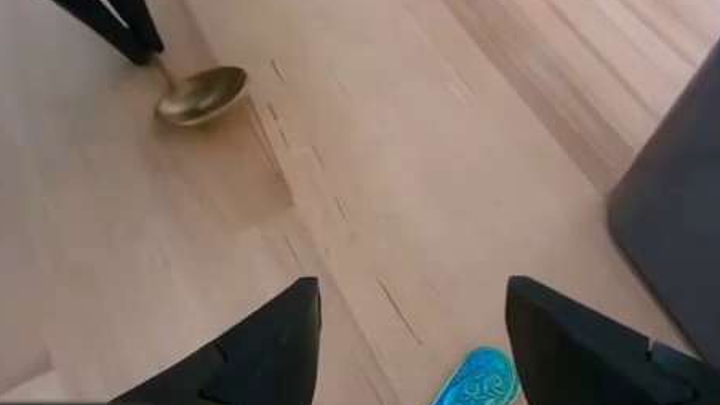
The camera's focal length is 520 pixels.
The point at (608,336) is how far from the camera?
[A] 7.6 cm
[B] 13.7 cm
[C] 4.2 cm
[A] 7.6 cm
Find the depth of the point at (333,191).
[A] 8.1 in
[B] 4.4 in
[A] 8.1 in
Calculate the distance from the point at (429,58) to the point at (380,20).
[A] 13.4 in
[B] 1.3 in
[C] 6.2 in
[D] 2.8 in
[B] 1.3 in
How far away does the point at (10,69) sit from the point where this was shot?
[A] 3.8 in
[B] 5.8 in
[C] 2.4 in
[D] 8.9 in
[D] 8.9 in
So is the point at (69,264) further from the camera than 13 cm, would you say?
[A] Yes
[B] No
[A] Yes
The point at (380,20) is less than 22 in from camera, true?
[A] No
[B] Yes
[B] Yes
